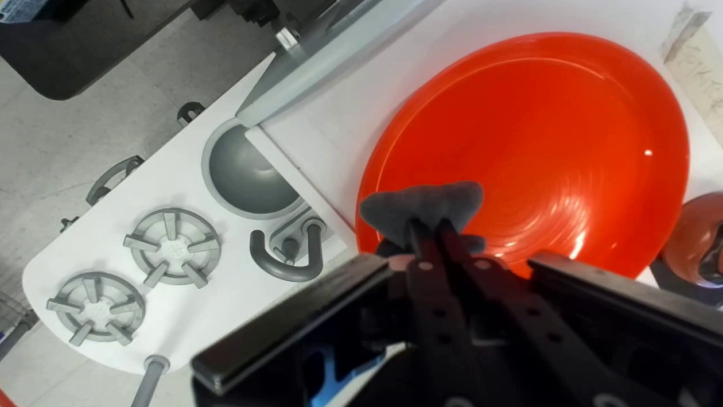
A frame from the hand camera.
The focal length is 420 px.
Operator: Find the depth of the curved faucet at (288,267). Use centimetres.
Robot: Around 51.2 centimeters
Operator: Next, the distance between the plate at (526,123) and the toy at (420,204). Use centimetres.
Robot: Around 9.7 centimeters
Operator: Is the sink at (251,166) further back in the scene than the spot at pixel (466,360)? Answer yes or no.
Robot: Yes
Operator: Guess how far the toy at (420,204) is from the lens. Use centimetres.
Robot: Around 17.3 centimeters
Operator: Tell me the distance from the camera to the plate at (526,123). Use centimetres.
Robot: Around 22.9 centimeters
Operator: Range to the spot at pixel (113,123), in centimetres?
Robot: Around 96.7 centimeters
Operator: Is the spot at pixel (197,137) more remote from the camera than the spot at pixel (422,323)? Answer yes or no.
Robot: Yes
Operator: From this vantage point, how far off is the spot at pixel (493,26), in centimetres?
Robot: Around 20.9 centimeters
